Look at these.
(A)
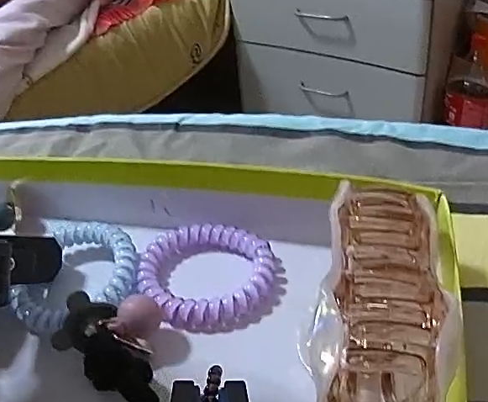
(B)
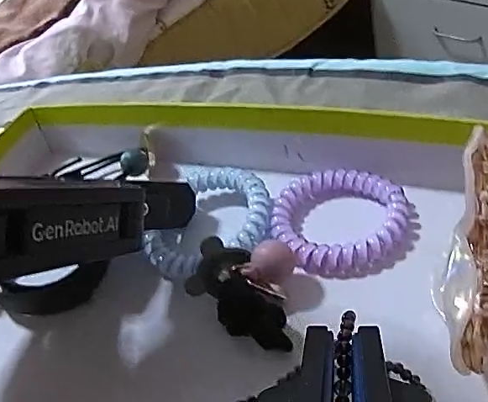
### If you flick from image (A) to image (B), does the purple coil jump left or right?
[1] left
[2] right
2

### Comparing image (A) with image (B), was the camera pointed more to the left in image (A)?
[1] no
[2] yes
1

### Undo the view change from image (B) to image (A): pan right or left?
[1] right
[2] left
2

